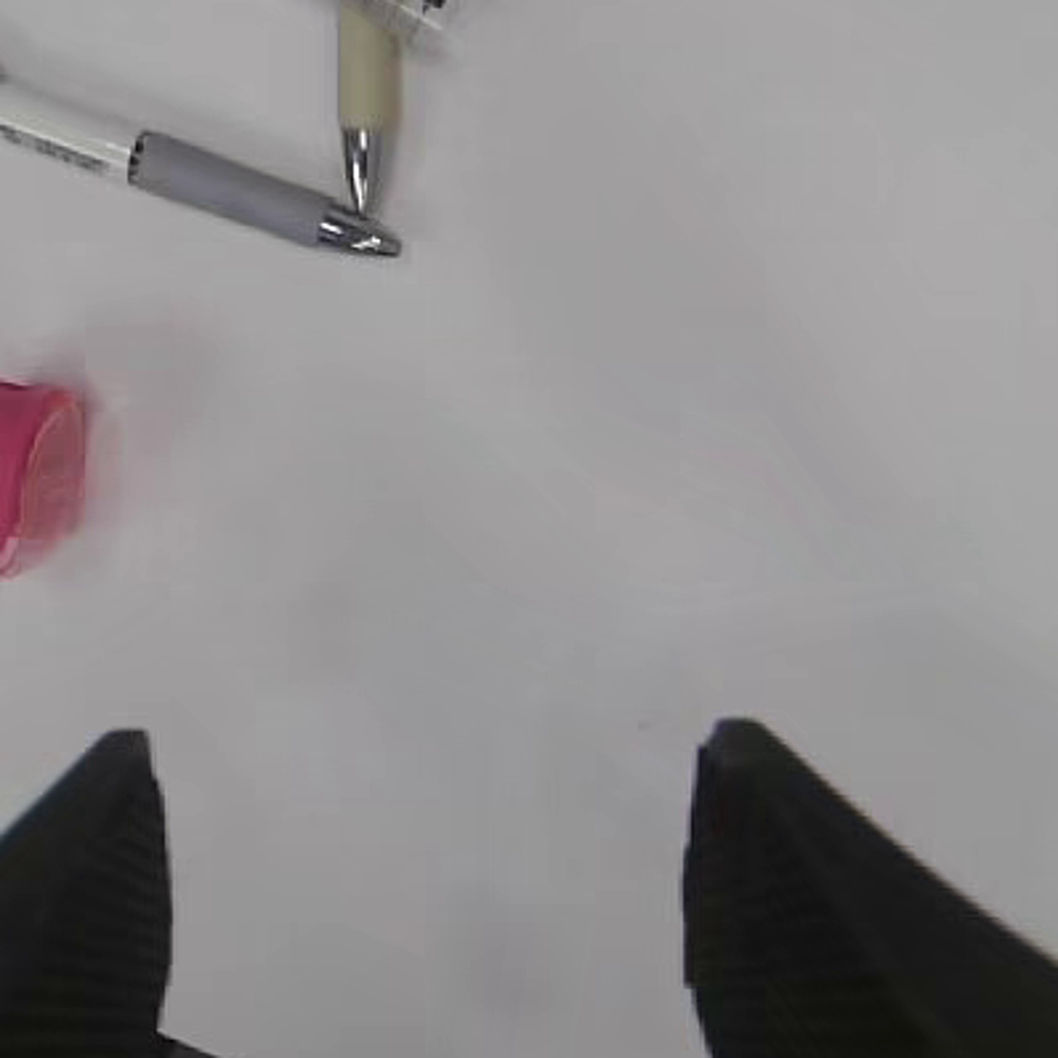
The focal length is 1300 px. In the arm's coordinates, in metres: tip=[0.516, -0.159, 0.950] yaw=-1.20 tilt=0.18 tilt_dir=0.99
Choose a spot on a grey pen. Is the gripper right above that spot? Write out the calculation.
Grey pen: at (57, 139)
Where the gripper would land: (485, 400)
Error right in the picture ≈ -0.088 m
Error up in the picture ≈ 0.053 m
Picture right, in the arm's axes = (cos(yaw), sin(yaw)) = (cos(-1.20), sin(-1.20)) = (0.362, -0.932)
Picture up, in the arm's axes = (-sin(yaw), cos(yaw)) = (0.932, 0.362)
Move = error right × picture right + error up × picture up = -0.088 × (0.362, -0.932) + 0.053 × (0.932, 0.362) = (0.018, 0.101) m
New position = tip + move = (0.516, -0.159) + (0.018, 0.101) = (0.534, -0.058) m
Distance to move = √(0.018² + 0.101²) = 0.103 m
Lined up (within 0.02 m)? 0.103 ≥ 0.02, so no
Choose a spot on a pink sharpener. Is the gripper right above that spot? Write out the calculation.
Pink sharpener: at (3, 471)
Where the gripper would land: (485, 400)
Error right in the picture ≈ -0.093 m
Error up in the picture ≈ -0.009 m
Picture right, in the arm's axes = (cos(yaw), sin(yaw)) = (cos(-1.20), sin(-1.20)) = (0.362, -0.932)
Picture up, in the arm's axes = (-sin(yaw), cos(yaw)) = (0.932, 0.362)
Move = error right × picture right + error up × picture up = -0.093 × (0.362, -0.932) + (-0.009) × (0.932, 0.362) = (-0.042, 0.083) m
New position = tip + move = (0.516, -0.159) + (-0.042, 0.083) = (0.474, -0.076) m
Distance to move = √((-0.042)² + 0.083²) = 0.093 m
Lined up (within 0.02 m)? 0.093 ≥ 0.02, so no
